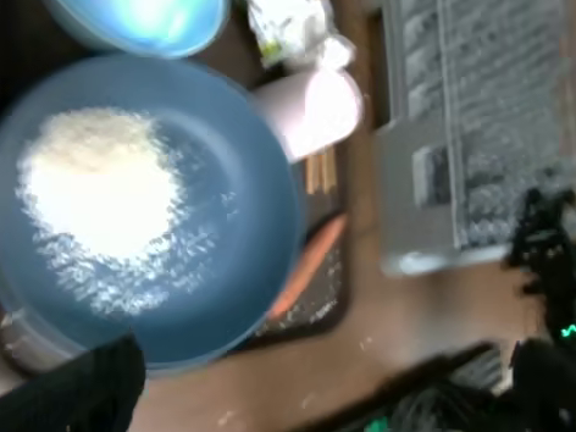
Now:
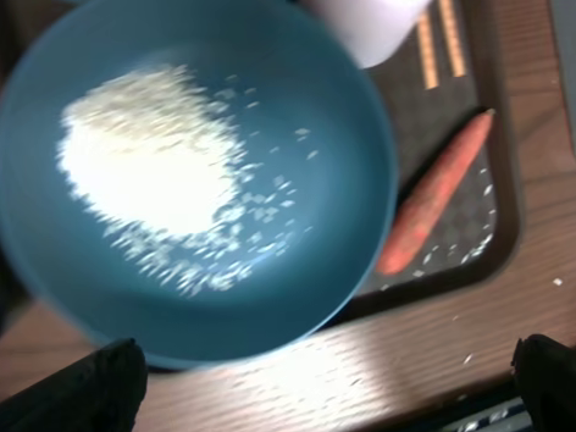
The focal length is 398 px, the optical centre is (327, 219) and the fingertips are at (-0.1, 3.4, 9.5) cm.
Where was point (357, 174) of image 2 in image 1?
[269, 234]
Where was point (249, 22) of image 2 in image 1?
[219, 109]
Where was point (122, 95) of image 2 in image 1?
[98, 124]
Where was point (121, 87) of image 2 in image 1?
[98, 117]
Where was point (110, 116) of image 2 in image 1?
[84, 137]
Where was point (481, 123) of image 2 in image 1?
[340, 221]
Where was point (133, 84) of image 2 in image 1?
[108, 119]
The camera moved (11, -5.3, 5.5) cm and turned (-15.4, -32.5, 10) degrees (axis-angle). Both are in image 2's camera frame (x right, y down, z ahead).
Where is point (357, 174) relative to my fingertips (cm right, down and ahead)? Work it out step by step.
Same point in image 1: (269, 234)
Lens distortion: small
With the camera's turn undone = (269, 234) rotated by (15.4, 32.5, -10) degrees = (501, 109)
Shift in x = 501 − 357 = 144 px
Pixels from centre = 501 − 327 = 174 px
Depth = (focal length × move right − pixels from centre × move ahead) / shift = (398 × 11 − 174 × 5.5) / 144 = (4378 − 957) / 144 = 3421 / 144 = 23.8 cm
Right of the camera = (x − centre x) × depth / focal length = (357 − 327) × 23.8 / 398 = 1.8 cm
Down from the camera = (y − centre y) × depth / focal length = (174 − 219) × 23.8 / 398 = -2.7 cm
From the fingertips = (right, down, depth) − fingertips = (1.8, -2.7, 23.8) − (-0.1, 3.4, 9.5) = (1.9, -6.1, 14.3) cm
Would closing now pinch that exact spot? no
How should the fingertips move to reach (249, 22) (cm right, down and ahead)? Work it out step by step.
Same point in image 1: (219, 109)
Lens distortion: small
With the camera's turn undone = (219, 109) rotated by (15.4, 32.5, -10) degrees = (422, -17)
Shift in x = 422 − 249 = 173 px
Pixels from centre = 422 − 327 = 95 px
Depth = (focal length × move right − pixels from centre × move ahead) / shift = (398 × 11 − 95 × 5.5) / 173 = (4378 − 522.5) / 173 = 3855.5 / 173 = 22.3 cm
Right of the camera = (x − centre x) × depth / focal length = (249 − 327) × 22.3 / 398 = -4.4 cm
Down from the camera = (y − centre y) × depth / focal length = (22 − 219) × 22.3 / 398 = -11.0 cm
From the fingertips = (right, down, depth) − fingertips = (-4.4, -11.0, 22.3) − (-0.1, 3.4, 9.5) = (-4.3, -14.4, 12.8) cm
Would closing now pinch that exact spot? no
